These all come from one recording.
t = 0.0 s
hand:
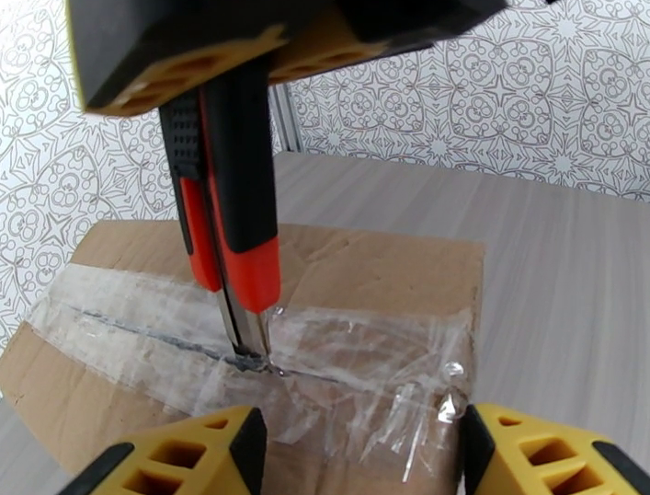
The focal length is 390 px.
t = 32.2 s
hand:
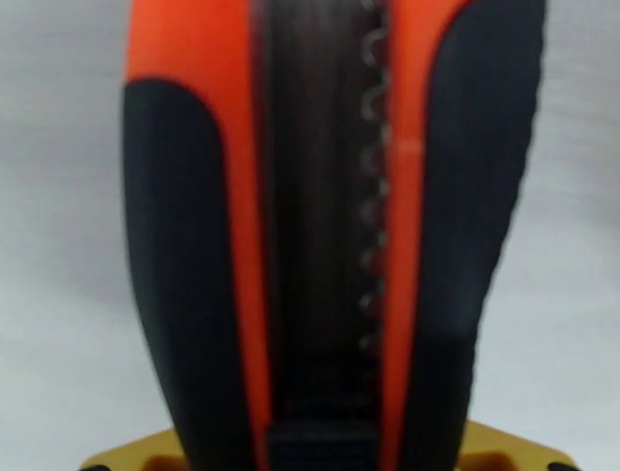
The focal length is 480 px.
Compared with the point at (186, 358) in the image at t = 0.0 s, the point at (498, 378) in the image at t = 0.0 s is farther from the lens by 0.146 meters.
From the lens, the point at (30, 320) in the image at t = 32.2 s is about 0.112 meters away.
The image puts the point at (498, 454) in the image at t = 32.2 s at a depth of 0.068 meters.
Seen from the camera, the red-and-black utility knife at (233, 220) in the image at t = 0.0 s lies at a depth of 0.080 meters.
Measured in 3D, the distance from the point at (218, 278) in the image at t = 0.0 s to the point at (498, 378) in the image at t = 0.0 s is 0.250 meters.
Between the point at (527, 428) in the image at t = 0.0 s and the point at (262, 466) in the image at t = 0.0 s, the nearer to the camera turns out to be the point at (527, 428) in the image at t = 0.0 s.
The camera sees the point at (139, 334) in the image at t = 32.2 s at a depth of 0.114 meters.
